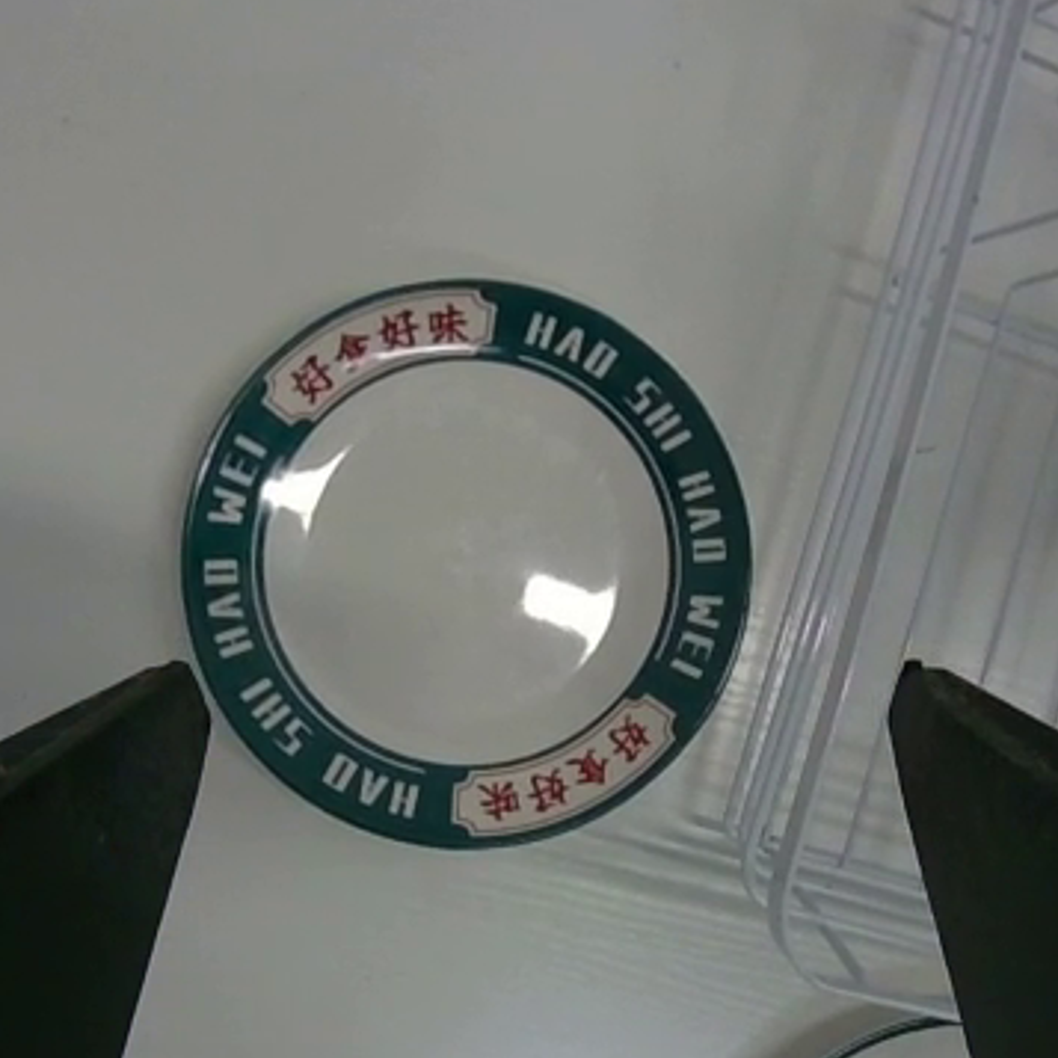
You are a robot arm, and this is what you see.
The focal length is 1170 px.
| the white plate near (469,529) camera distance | 0.379 m |
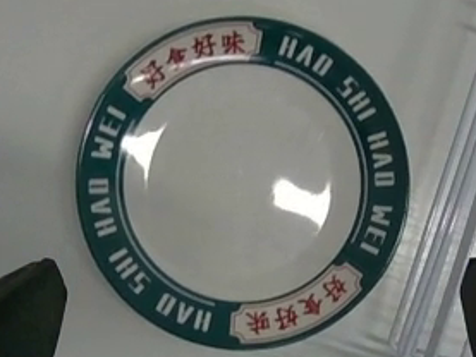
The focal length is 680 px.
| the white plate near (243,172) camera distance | 0.375 m |
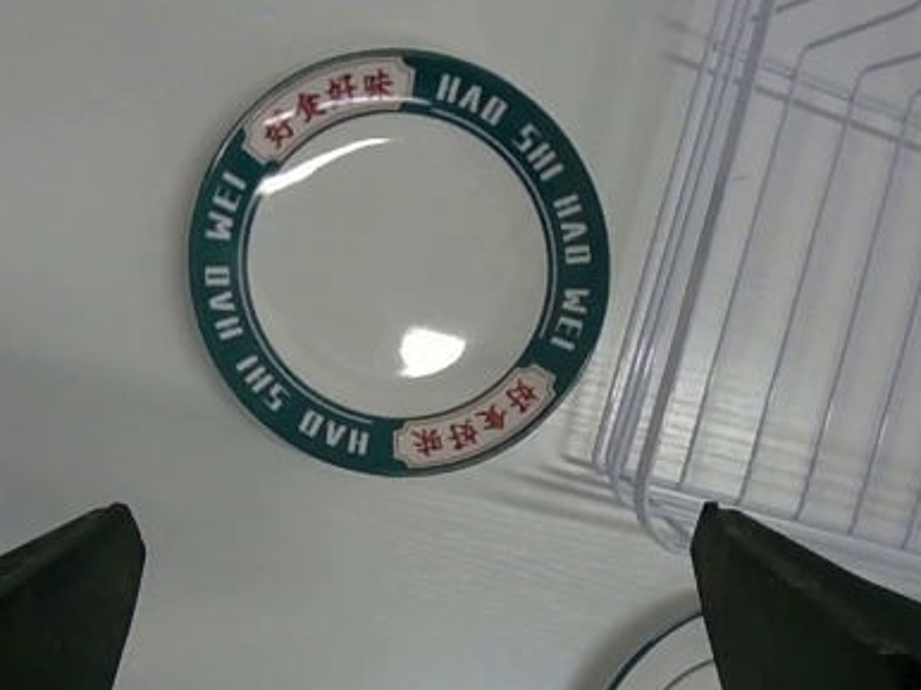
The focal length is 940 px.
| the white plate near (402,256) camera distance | 0.408 m |
